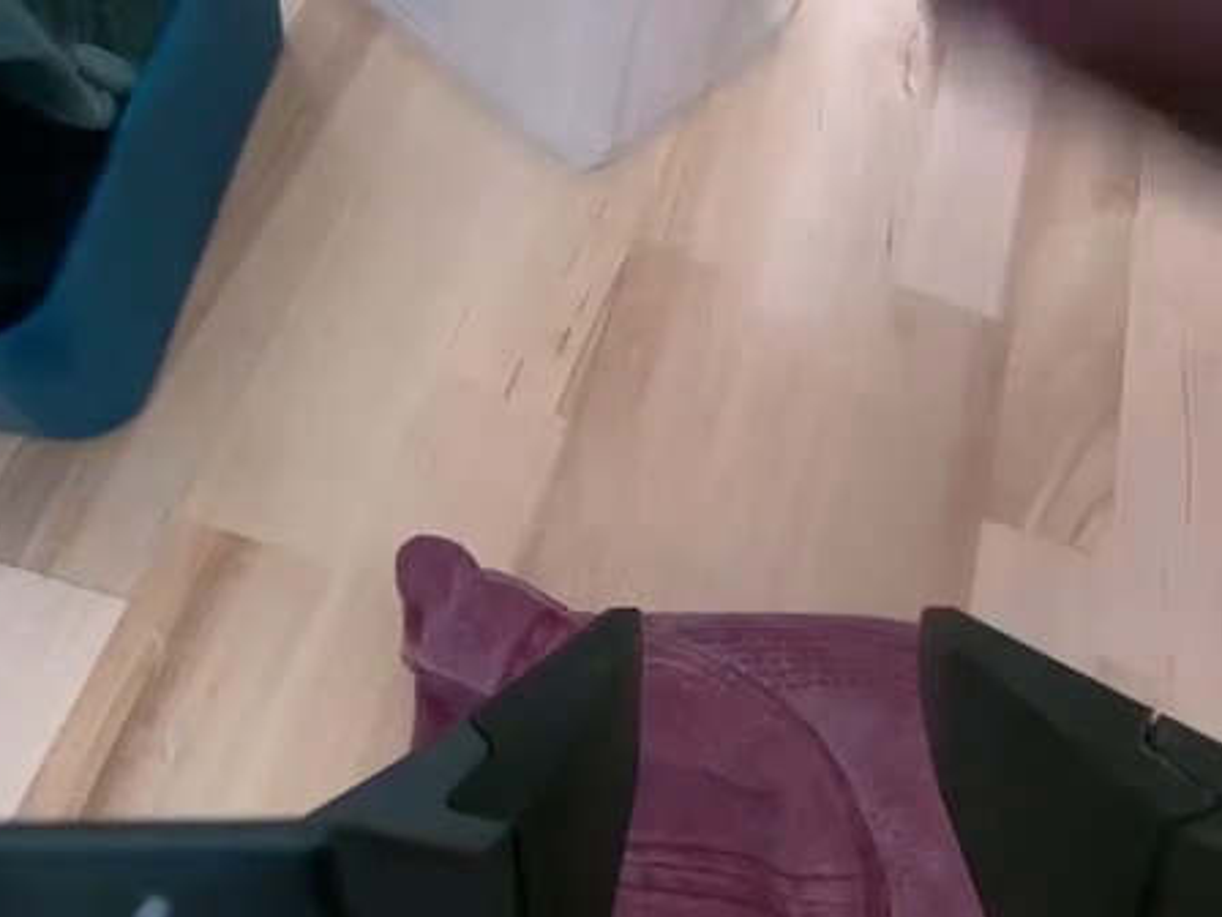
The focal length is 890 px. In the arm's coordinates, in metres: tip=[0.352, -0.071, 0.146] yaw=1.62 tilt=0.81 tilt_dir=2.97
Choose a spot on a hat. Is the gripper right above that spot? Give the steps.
Hat: pixel (767, 817)
Going straight down, the gripper lands at: (621, 796)
Gap right in the image ≈ 0.034 m
Gap up in the image ≈ -0.009 m
Image right, in the arm's axes = (cos(yaw), sin(yaw)) = (cos(1.62), sin(1.62)) = (-0.049, 0.999)
Image up, in the arm's axes = (-sin(yaw), cos(yaw)) = (-0.999, -0.049)
Move = gap right * image right + gap up * image up = 0.034 * (-0.049, 0.999) + (-0.009) * (-0.999, -0.049) = (0.007, 0.034) m
Target = tip + move = (0.352, -0.071) + (0.007, 0.034) = (0.359, -0.037) m
Distance to move = sqrt(0.007^2 + 0.034^2) = 0.035 m
Lined up (within 0.02 m)? 0.035 >= 0.02, so no
